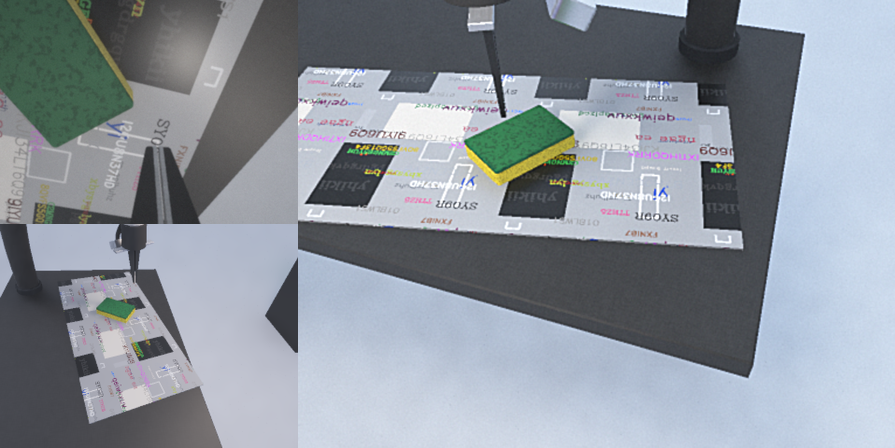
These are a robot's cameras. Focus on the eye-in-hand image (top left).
Determine the left-right offset of the sponge at (41, 53) from the fingertips.
=> 0.071 m to the left.
Distance from the jaw tips to the sponge at (41, 53) along the approach axis?
=> 0.075 m.
Up or down, in the image from the gripper's camera, to point the fingers at the sponge at (41, 53)?
=> Up.
